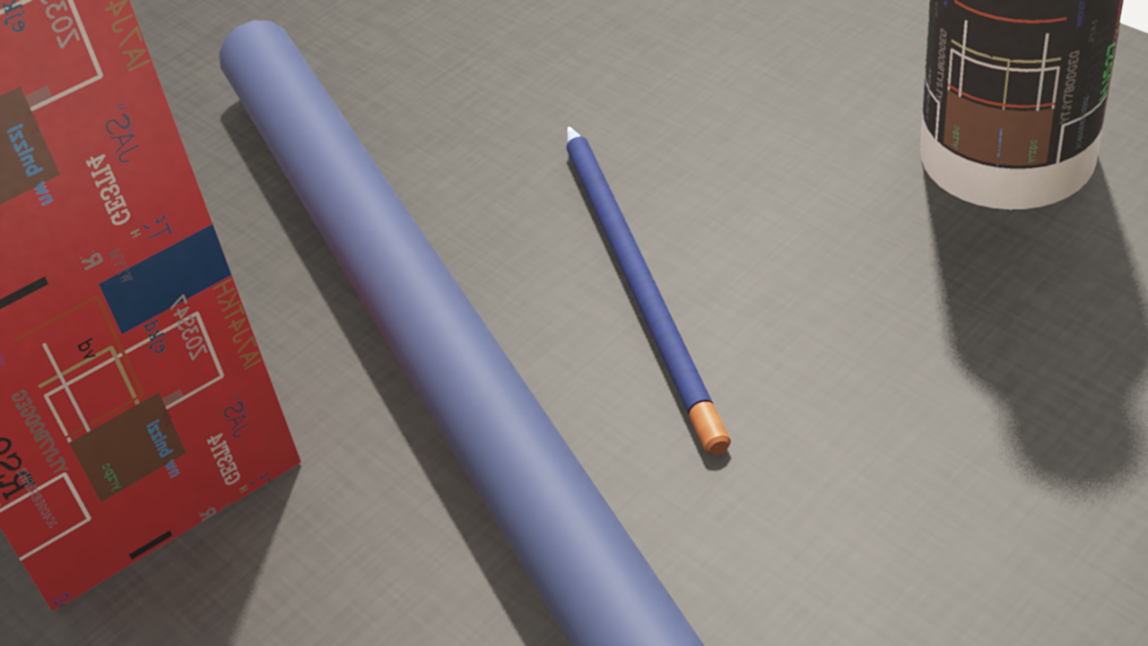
the spot at pixel <1004, 367> vs the spot at pixel <146, 16> nearer camera:
spot at pixel <1004, 367>
distant one of the spot at pixel <124, 102>, the spot at pixel <1060, 331>:
spot at pixel <1060, 331>
lens-to-pen at <648, 299> distance (inches):
16.7
camera depth of the spot at pixel <240, 303> (inches):
14.3
distance from camera to the spot at pixel <150, 386> (inches):
14.2
